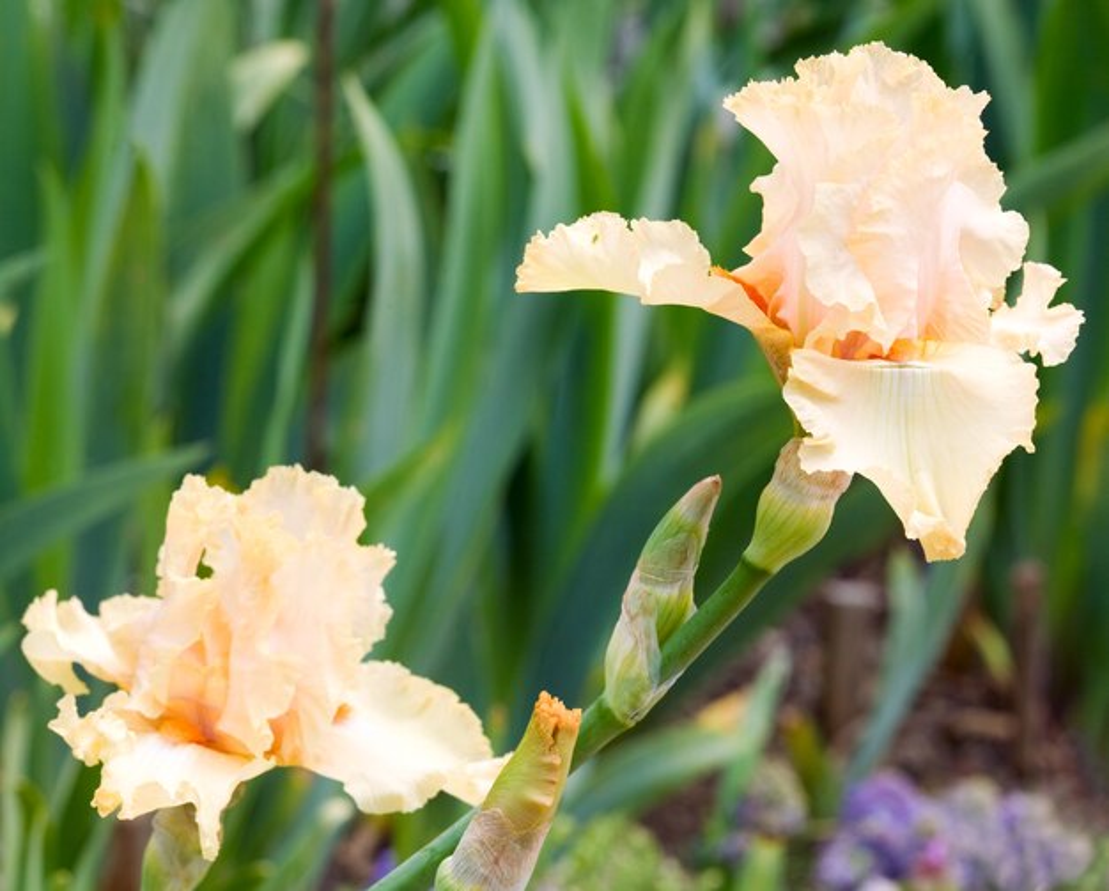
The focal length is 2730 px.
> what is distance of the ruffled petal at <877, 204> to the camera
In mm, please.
657 mm.
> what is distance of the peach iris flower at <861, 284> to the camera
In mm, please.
649 mm.
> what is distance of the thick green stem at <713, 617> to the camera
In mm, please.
636 mm.
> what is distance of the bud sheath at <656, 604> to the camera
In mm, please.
662 mm.
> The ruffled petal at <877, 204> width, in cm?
6 cm.
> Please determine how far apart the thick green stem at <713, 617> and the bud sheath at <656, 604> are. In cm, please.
3 cm.
